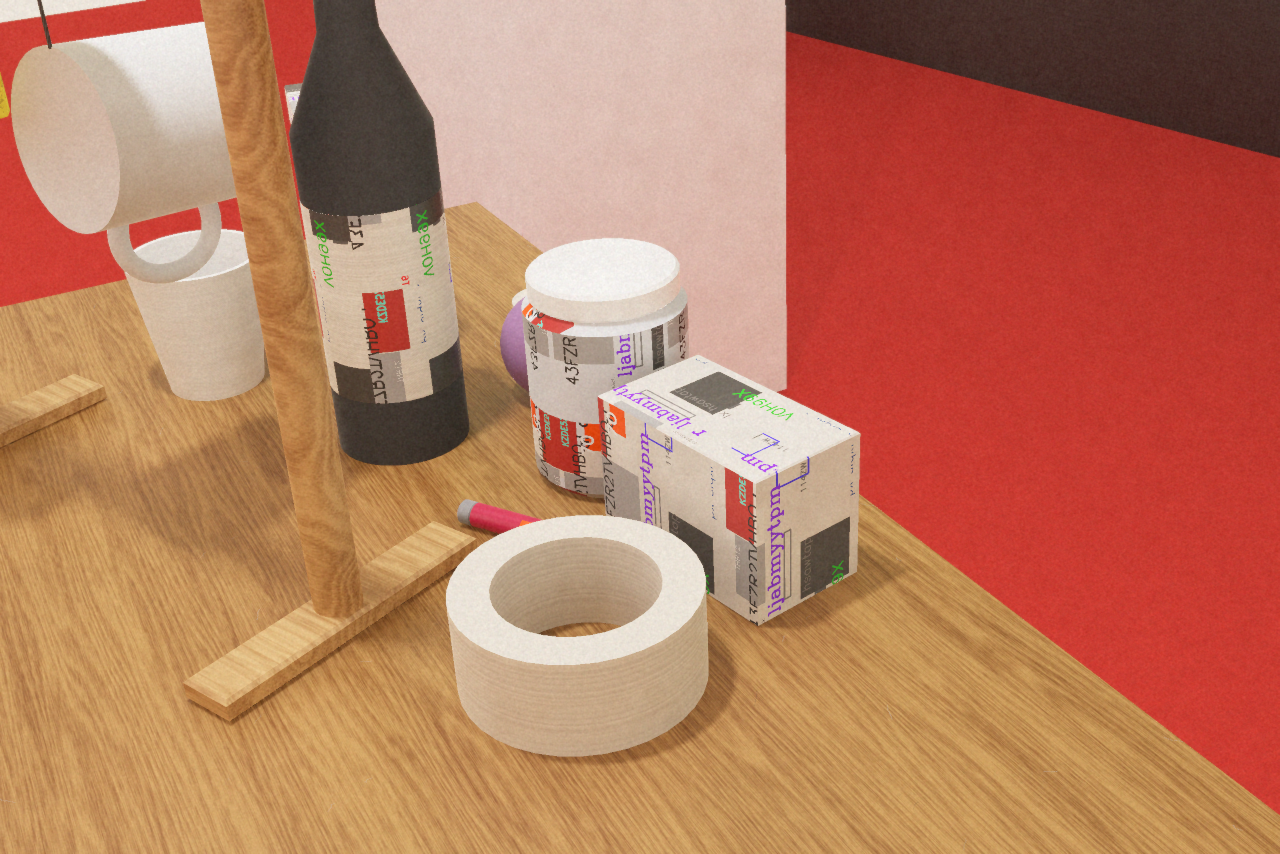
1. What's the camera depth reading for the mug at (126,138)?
Roughly 67.5 centimetres
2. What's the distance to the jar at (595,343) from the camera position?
Roughly 76.9 centimetres
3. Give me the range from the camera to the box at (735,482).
Roughly 68.7 centimetres
